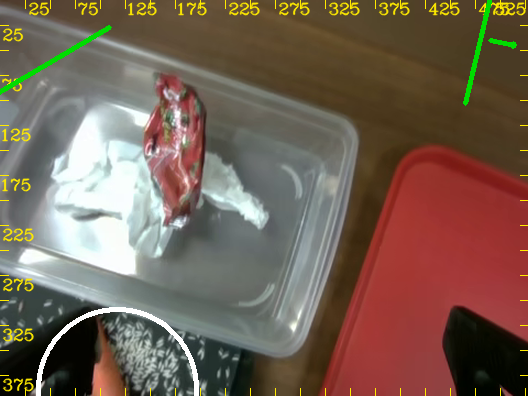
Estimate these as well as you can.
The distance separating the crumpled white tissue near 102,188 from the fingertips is twenty-eight centimetres.
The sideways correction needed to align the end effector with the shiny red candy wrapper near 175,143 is eight centimetres left.
